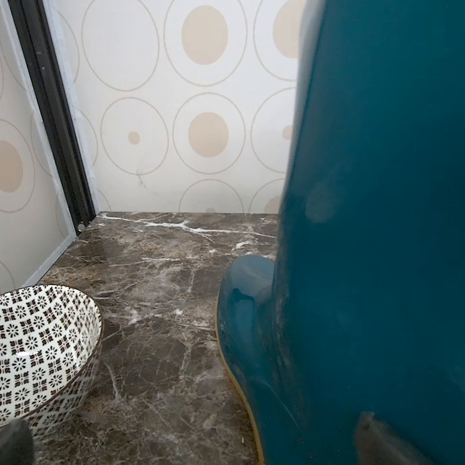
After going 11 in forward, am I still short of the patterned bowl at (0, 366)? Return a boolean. False
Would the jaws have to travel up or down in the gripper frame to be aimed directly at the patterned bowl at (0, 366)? Down.
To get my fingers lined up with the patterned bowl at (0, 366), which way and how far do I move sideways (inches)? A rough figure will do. Left by 6 in.
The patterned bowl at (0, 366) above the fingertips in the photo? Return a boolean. True.
